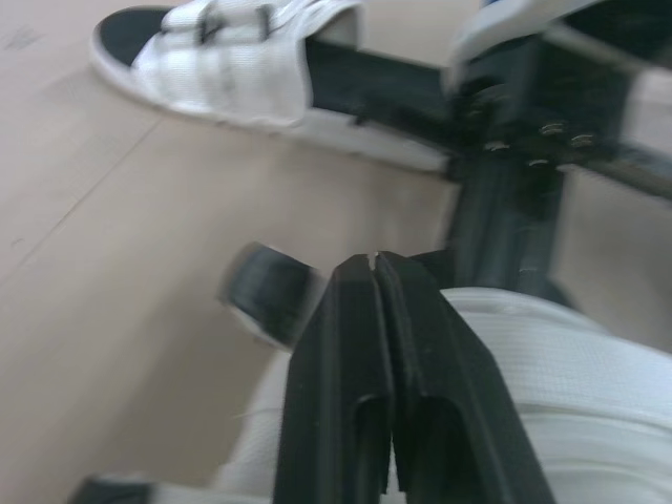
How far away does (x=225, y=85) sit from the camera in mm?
221

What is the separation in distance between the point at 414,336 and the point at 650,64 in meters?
0.112

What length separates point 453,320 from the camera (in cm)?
6.7

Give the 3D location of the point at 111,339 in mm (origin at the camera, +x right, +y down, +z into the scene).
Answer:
(-85, 34, 153)

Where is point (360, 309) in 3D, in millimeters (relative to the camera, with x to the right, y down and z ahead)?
(4, 10, 68)

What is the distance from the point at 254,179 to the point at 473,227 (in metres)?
0.136

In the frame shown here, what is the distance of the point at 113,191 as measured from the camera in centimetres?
21.4

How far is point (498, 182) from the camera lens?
5.20 inches

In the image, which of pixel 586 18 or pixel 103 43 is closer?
pixel 586 18

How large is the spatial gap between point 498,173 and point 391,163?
0.103m

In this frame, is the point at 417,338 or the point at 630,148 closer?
the point at 417,338

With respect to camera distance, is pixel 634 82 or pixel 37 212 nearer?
pixel 634 82

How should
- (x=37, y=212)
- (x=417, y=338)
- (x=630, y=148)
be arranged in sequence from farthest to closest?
(x=37, y=212) > (x=630, y=148) > (x=417, y=338)

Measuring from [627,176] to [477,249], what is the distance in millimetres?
60

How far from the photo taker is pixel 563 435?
0.074 meters

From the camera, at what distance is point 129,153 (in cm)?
23.9

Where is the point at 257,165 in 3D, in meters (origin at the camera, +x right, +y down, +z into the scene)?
(-0.046, -0.047, 0.235)

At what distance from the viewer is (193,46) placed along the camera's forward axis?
219mm

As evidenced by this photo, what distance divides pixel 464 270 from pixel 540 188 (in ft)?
0.126

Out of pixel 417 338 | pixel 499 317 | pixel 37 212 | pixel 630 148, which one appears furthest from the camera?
pixel 37 212

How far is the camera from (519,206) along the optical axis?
0.129 meters

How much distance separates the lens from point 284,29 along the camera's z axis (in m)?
0.214

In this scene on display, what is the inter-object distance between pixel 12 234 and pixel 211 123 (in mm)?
123
